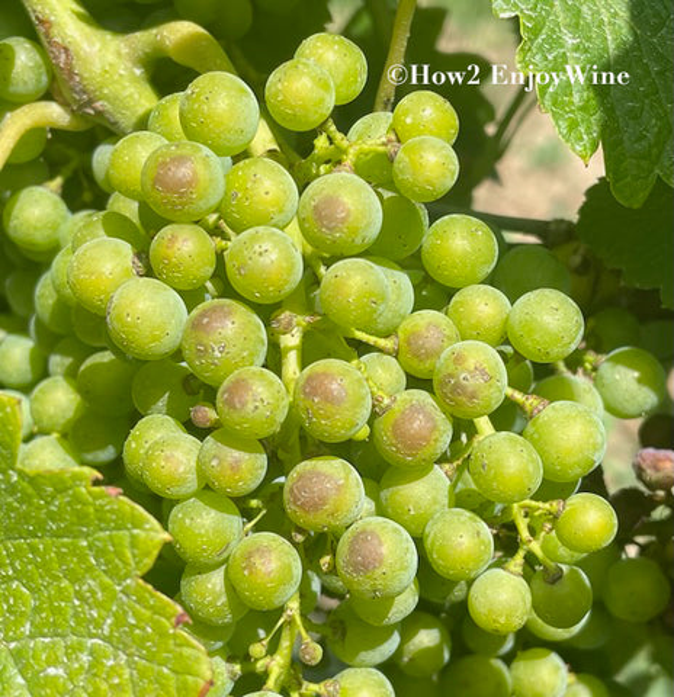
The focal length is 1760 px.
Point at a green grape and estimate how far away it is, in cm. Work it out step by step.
Position in the image: (222, 340)
Edges: (185, 359), (260, 320)
Apparent size = √((260 - 185)² + (359 - 320)²) = 85 px
Physical size ≈ 1.2 cm
Depth = focal length × physical size / apparent size = 1760 × 1.2 / 85 = 24.8 cm
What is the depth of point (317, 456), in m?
0.26
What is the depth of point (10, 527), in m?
0.26
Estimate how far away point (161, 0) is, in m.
0.31
